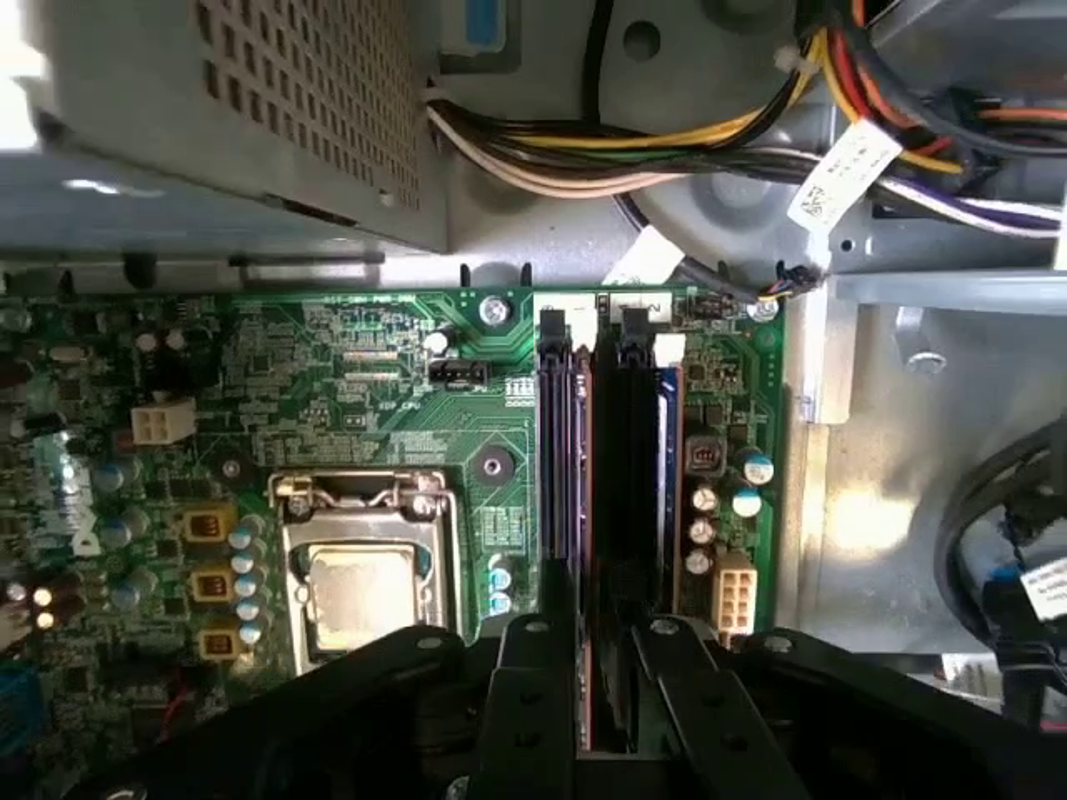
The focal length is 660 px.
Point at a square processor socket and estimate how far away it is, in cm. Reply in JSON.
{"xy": [364, 584], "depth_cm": 18.9}
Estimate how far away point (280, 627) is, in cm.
19.4
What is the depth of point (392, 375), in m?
0.182
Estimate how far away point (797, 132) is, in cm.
17.4
